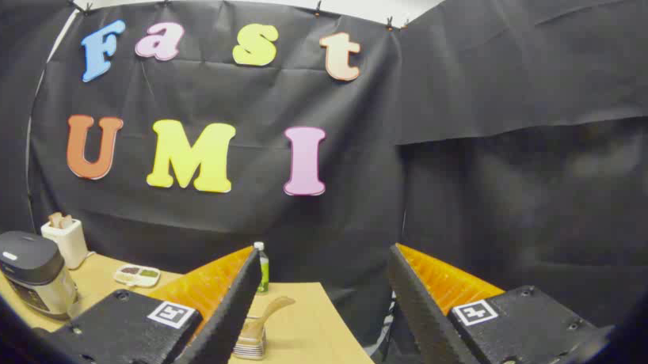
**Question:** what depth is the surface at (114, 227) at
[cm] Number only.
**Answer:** 78.7

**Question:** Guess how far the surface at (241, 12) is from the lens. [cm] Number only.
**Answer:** 93.8

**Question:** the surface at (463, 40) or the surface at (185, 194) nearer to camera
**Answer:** surface at (463, 40)

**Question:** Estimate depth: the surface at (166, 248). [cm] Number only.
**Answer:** 87.4

